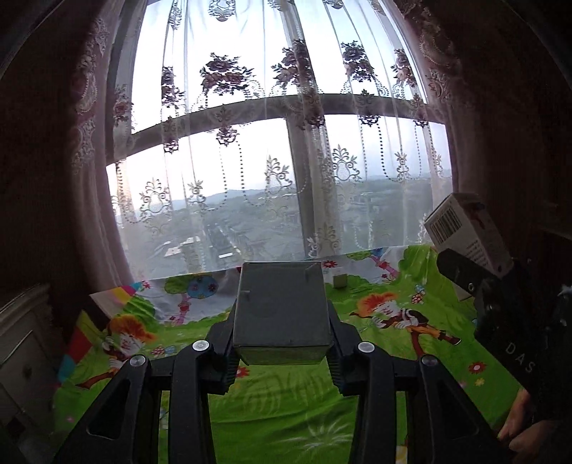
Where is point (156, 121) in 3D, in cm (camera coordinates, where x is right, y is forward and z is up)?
(-41.6, 55.5, 40.9)

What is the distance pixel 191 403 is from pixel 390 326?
1.406ft

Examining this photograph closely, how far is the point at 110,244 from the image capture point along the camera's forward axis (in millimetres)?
496

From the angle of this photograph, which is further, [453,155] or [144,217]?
[144,217]

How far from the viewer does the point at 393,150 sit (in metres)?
0.63

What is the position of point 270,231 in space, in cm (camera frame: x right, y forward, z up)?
(-3.8, 71.0, 4.3)

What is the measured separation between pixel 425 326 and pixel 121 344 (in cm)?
65.5

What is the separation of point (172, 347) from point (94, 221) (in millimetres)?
383

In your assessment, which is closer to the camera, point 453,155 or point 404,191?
point 453,155

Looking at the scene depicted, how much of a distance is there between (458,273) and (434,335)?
30.6 centimetres

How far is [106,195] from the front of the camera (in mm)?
490

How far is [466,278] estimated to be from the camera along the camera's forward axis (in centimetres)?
10.2

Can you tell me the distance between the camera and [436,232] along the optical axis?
0.13 metres

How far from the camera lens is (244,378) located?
1.029ft

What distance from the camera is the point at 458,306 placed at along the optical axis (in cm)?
35.2

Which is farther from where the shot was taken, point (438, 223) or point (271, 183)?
point (271, 183)

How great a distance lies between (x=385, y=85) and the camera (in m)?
0.57
